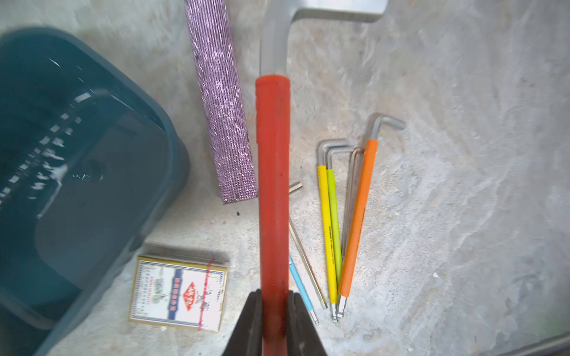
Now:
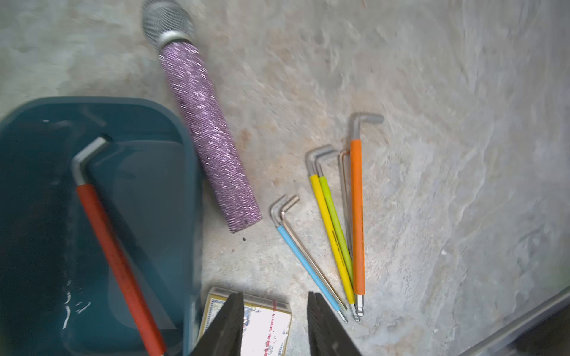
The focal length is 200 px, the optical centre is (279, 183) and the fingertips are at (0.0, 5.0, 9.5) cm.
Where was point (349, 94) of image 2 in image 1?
[375, 92]
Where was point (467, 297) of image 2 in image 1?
[448, 325]
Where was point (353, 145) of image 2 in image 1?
[369, 144]
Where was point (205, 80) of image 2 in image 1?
[226, 36]
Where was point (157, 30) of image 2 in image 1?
out of view
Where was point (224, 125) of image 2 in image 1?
[236, 88]
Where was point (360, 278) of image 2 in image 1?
[347, 280]
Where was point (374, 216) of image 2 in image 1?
[374, 222]
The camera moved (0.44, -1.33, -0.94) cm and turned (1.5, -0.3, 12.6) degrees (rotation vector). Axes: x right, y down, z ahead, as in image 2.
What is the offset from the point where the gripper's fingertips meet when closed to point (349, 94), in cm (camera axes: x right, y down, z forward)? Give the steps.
Match in image 1: (375, 92)
Lens distortion: small
With the camera's turn undone = (375, 92) rotated by (-1.5, 0.3, -12.6) degrees = (354, 79)
Shift in y = 79 - 94 = -15 px
Pixels from centre = 79 - 183 = -104 px
Depth = (focal length · move down - pixels from centre · move ahead) / shift = (200 · (-1.33) - (-104) · (-0.94)) / (-15) = (-266 - 97.76) / (-15) = -363.76 / (-15) = 24.3 cm
Right of the camera ≈ 8.5 cm
Down from the camera ≈ -10.1 cm
From the fingertips = (right, down, depth) - fingertips = (8.5, -10.1, 24.3) - (0.0, 5.0, 9.5) = (8.5, -15.1, 14.8) cm
Between the fingers? no
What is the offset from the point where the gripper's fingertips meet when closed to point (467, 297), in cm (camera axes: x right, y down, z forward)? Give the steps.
Match in image 1: (448, 325)
Lens distortion: small, but non-square pixels can throw off triangulation
Depth by eye ≈ 23.0 cm
Right of the camera ≈ 21.8 cm
Down from the camera ≈ 12.4 cm
From the fingertips = (right, down, depth) - fingertips = (21.8, 12.4, 23.0) - (0.0, 5.0, 9.5) = (21.8, 7.4, 13.5) cm
Between the fingers? no
